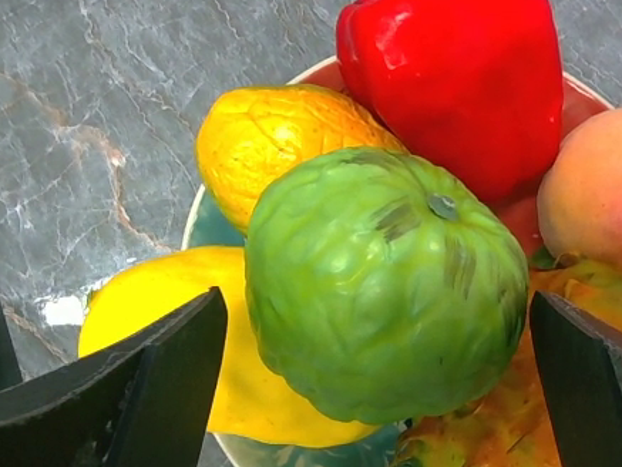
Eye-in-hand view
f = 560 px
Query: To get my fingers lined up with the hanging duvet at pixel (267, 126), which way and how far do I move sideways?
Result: This photo doesn't show any hanging duvet.
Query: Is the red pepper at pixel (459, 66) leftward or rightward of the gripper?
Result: Right
